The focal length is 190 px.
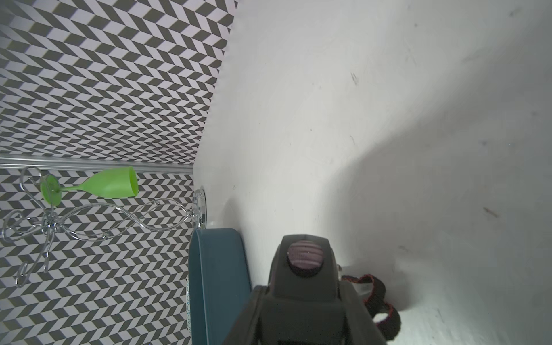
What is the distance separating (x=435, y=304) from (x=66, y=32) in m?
0.606

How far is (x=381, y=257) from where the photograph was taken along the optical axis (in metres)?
0.119

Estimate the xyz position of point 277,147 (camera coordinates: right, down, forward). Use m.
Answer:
(-0.009, -0.033, 0.224)

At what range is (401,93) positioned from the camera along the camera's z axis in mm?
112

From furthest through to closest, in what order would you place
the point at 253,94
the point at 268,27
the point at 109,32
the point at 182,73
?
the point at 182,73 > the point at 109,32 > the point at 253,94 > the point at 268,27

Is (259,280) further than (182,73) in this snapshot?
No

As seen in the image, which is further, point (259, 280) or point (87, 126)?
point (87, 126)

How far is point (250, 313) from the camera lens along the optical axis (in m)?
0.072

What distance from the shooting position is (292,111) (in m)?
0.201

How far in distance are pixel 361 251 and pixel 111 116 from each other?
68.2cm

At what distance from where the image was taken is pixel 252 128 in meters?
0.282

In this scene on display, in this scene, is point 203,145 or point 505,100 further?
point 203,145

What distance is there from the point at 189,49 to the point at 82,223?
607mm

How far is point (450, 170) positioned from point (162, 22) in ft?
1.616

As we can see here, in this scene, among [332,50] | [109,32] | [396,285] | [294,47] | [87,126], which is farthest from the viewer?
[87,126]

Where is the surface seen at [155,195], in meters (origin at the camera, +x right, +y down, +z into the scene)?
(-0.494, 0.061, 0.733)

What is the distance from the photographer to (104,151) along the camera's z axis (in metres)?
0.643

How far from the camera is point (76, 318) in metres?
0.543

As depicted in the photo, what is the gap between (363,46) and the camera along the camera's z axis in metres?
0.133

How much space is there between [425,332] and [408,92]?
0.395 ft

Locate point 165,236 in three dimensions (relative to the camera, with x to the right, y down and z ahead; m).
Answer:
(-0.447, 0.201, 0.714)

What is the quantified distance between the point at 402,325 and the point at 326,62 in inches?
7.01

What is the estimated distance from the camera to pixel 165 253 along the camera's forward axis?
701mm
